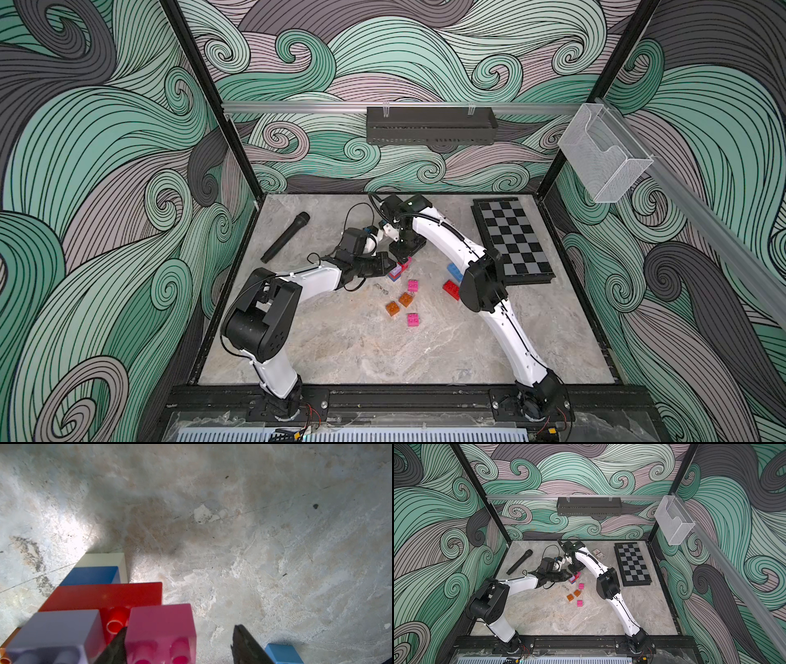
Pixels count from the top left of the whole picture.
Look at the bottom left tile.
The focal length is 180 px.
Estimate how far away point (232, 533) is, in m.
0.145
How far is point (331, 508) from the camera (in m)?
0.143
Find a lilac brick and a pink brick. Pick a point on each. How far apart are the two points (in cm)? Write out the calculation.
Lilac brick: at (56, 632), depth ≈ 8.4 cm
Pink brick: at (160, 635), depth ≈ 7.9 cm
Gap across the image ≈ 4.9 cm
Depth gap = 8.4 − 7.9 = 0.5 cm
Distance = √(gap across the image² + depth gap²) = √(4.9² + 0.5²) = 4.9 cm
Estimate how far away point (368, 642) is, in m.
0.217
